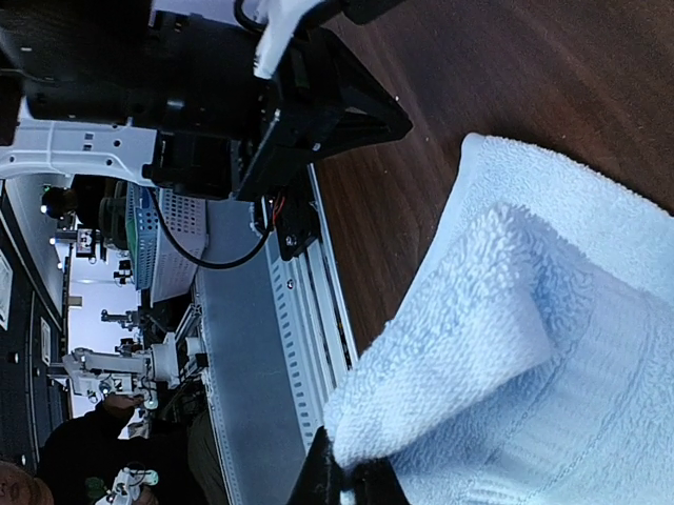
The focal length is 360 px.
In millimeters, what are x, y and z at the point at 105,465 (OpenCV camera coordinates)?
(-654, 595, 711)

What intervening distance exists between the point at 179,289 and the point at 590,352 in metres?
0.836

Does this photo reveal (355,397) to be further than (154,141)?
No

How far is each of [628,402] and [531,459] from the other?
0.151 ft

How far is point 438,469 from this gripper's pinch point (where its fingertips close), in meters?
0.041

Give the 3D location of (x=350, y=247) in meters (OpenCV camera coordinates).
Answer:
(0.006, -0.002, 0.297)

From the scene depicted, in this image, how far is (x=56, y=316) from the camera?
4268 millimetres

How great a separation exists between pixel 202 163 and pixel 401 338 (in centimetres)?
28.2

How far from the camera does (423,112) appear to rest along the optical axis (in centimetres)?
23.2

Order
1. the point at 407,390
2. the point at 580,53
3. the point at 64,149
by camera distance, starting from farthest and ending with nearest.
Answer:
the point at 64,149
the point at 580,53
the point at 407,390

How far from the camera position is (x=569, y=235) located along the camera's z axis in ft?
0.480

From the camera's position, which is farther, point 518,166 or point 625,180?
point 518,166

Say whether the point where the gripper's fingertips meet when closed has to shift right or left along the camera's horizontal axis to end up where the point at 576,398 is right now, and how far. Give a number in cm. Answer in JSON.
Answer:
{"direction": "right", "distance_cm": 8.7}

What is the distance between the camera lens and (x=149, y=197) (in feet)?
2.046

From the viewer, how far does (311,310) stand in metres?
0.343

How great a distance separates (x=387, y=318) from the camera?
0.843ft

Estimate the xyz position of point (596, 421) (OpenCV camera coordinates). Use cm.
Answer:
(9.8, 6.6, 10.2)

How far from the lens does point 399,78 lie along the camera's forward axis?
9.94 inches

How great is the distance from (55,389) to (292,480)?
15.586ft

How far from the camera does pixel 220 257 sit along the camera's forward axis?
1.990ft

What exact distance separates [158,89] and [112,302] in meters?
3.360

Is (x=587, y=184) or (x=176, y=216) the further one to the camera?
(x=176, y=216)

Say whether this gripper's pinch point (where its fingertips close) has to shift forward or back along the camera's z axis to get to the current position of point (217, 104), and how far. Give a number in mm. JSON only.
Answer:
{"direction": "forward", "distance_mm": 43}

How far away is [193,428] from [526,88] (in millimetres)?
1037

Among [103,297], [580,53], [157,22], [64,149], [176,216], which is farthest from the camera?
[103,297]

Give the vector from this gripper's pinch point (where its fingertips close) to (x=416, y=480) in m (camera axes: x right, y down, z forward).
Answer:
(0.024, 0.025, 0.012)

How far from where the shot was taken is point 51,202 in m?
2.012
